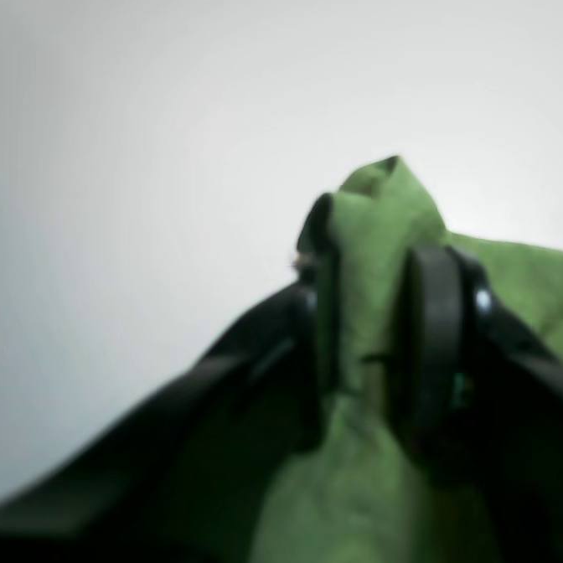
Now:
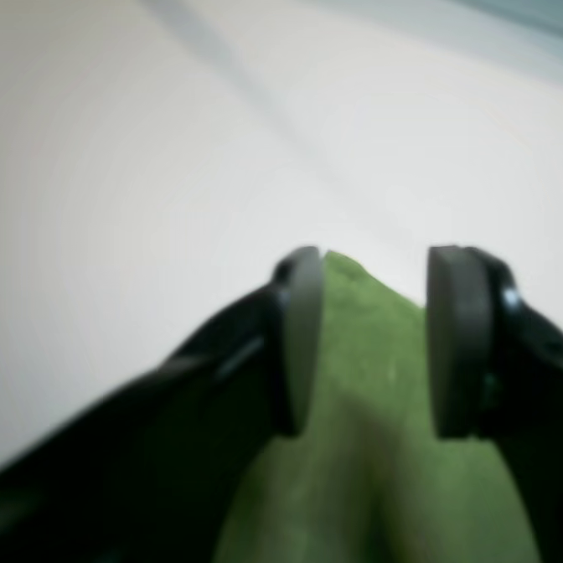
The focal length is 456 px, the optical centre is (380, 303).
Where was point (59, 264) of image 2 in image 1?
[254, 26]
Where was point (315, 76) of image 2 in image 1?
out of view
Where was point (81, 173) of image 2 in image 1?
out of view
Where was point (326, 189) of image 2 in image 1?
out of view
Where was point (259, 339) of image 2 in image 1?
on the gripper
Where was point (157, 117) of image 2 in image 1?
out of view
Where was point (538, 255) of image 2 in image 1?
out of view
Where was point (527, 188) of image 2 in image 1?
out of view
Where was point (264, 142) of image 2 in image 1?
out of view
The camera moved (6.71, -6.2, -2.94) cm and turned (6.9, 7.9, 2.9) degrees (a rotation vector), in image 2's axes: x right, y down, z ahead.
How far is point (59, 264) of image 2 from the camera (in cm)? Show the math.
In image 1: (254, 26)
Lens distortion: small
With the camera's turn undone = (254, 26) rotated by (-6.9, -7.9, -2.9) degrees = (181, 93)
Disparity in y = 93 − 264 = -171 px
Pixels from centre = 93 − 303 = -210 px
Depth = (focal length × move down − pixels from centre × move ahead) ÷ disparity = (456 × (-6.2) − (-210) × (-2.94)) ÷ (-171) = (-2827.2 − 617.4) ÷ (-171) = -3444.6 ÷ (-171) = 20.1 cm
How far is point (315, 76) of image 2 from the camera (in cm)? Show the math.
In image 1: out of view, so can't triangulate
Depth by eye ≈ 28.5 cm
